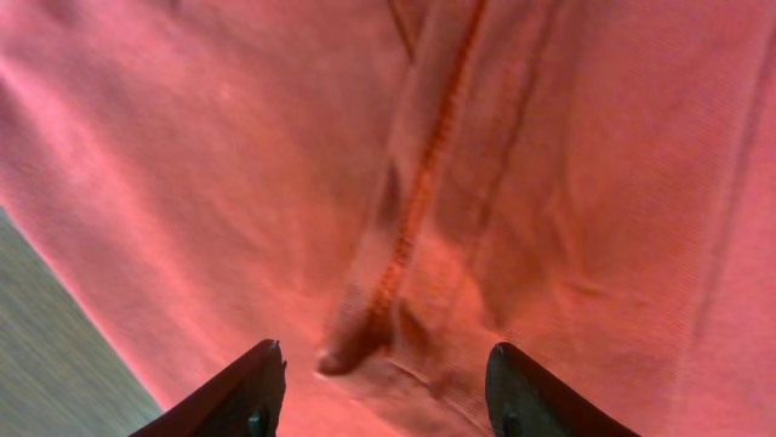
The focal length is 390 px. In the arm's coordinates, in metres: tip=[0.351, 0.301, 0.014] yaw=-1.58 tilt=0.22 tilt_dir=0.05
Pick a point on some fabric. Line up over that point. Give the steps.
Fabric: pixel (392, 183)
Where the gripper would land: (384, 327)
Gap right in the picture ~ 0.002 m
Gap up in the picture ~ 0.041 m
Picture right, in the arm's axes = (cos(yaw), sin(yaw)) = (cos(-1.58), sin(-1.58)) = (-0.009, -1.000)
Picture up, in the arm's axes = (-sin(yaw), cos(yaw)) = (1.000, -0.009)
Move = gap right * picture right + gap up * picture up = 0.002 * (-0.009, -1.000) + 0.041 * (1.000, -0.009) = (0.041, -0.002) m
Target = tip + move = (0.351, 0.301) + (0.041, -0.002) = (0.392, 0.299) m
Distance to move = sqrt(0.041**2 + (-0.002)**2) = 0.041 m
Lined up to begin with (within 0.02 m)? 0.041 >= 0.02, so no
